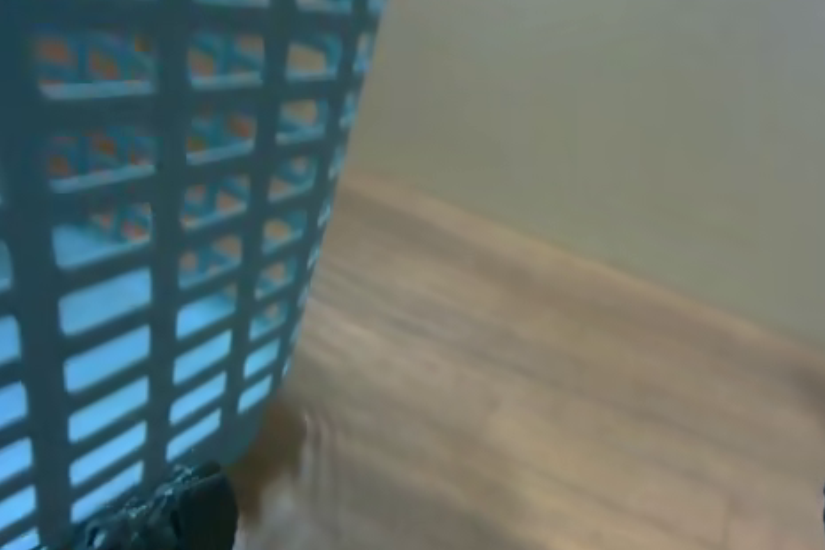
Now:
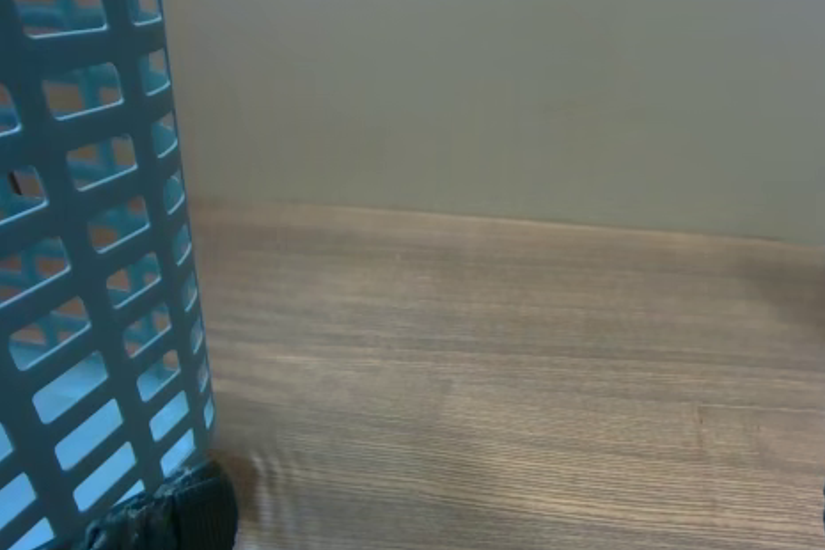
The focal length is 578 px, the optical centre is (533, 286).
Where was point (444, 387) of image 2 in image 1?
[492, 403]
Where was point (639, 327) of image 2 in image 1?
[687, 402]
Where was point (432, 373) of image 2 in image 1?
[483, 385]
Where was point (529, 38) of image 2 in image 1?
[658, 97]
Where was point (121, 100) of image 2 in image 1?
[336, 67]
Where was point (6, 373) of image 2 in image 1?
[170, 282]
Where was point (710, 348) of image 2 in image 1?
[752, 444]
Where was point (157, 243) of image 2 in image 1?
[311, 199]
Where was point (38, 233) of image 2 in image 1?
[238, 166]
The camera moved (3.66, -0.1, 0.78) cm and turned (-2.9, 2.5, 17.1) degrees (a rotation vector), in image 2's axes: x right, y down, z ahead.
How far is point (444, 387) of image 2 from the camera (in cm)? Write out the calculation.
Match in image 1: (492, 403)
Lens distortion: small
Without the rotation = (492, 403) rotated by (2.9, -2.5, -17.1) degrees = (499, 384)
Parallax in x = 499 − 444 = 55 px
Pixels from centre = 499 − 533 = -34 px
Depth = (focal length × move right − pixels from centre × move ahead) / parallax = (578 × 3.66 − (-34) × 0.78) / 55 = (2115.48 − (-26.52)) / 55 = 2142 / 55 = 38.9 cm
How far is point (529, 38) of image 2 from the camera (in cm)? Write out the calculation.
Match in image 1: (658, 97)
Lens distortion: small
Without the rotation = (658, 97) rotated by (2.9, -2.5, -17.1) degrees = (568, 40)
Parallax in x = 568 − 529 = 39 px
Pixels from centre = 568 − 533 = 35 px
Depth = (focal length × move right − pixels from centre × move ahead) / parallax = (578 × 3.66 − 35 × 0.78) / 39 = (2115.48 − 27.3) / 39 = 2088.18 / 39 = 53.5 cm
